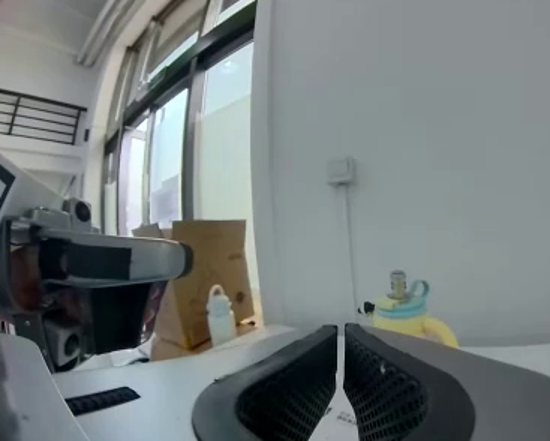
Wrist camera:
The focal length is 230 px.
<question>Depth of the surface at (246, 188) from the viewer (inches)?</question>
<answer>Roughly 55.1 in from the viewpoint.</answer>
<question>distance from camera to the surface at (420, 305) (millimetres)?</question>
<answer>That's 341 mm.</answer>
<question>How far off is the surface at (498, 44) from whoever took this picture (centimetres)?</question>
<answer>Somewhere near 35.8 cm.</answer>
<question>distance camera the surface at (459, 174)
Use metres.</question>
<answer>That's 0.470 m.</answer>
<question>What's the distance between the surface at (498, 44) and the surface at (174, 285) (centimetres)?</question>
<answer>About 128.5 cm, straight-line.</answer>
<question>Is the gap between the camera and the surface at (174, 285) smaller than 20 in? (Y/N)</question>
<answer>N.</answer>
